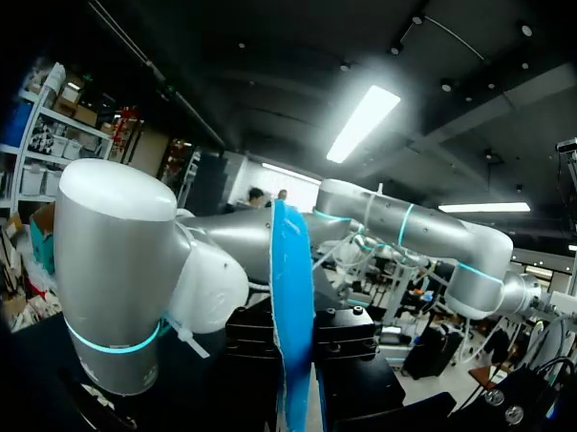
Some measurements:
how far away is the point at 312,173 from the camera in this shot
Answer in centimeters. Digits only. 452.4
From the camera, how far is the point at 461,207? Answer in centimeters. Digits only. 282.7
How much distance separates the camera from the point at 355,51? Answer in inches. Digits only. 58.7
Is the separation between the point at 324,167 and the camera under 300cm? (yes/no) No.
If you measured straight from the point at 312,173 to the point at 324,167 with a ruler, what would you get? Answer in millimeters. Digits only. 304
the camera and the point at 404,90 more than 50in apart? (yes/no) Yes.
